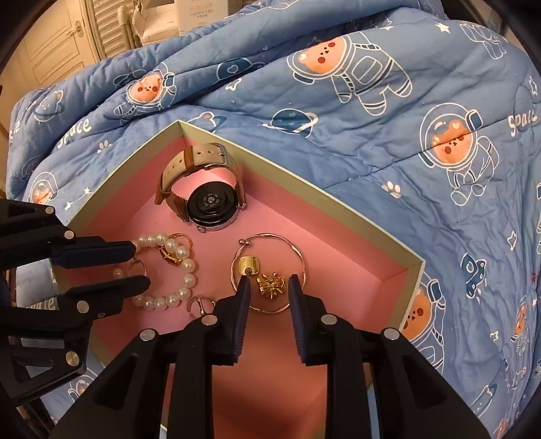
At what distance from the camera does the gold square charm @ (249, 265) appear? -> Its depth is about 13.4 cm.
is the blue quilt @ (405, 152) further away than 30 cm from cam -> No.
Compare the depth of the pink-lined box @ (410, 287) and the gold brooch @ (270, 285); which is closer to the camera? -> The pink-lined box, by the look of it.
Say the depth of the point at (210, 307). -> Roughly 12.4 cm.
